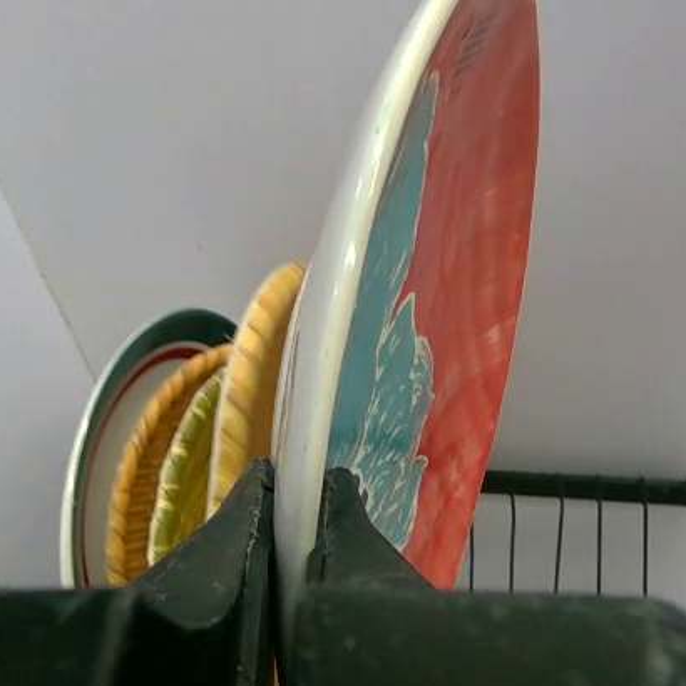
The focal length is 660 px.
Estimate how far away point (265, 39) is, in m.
0.280
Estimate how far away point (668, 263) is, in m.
0.287
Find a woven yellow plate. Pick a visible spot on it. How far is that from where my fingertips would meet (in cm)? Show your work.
Where the fingertips would meet: pixel (305, 481), depth ≈ 14.9 cm
Woven yellow plate: pixel (146, 450), depth ≈ 26.9 cm
Ahead = object depth - fingertip depth = 26.9 - 14.9 = 12.0 cm
Right of the fingertips ≈ -6.9 cm
Down from the fingertips ≈ 0.1 cm
Distance = √(ahead² + right² + down²) = √(12.0² + (-6.9)² + 0.1²) = 13.8 cm
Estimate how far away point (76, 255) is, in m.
0.373
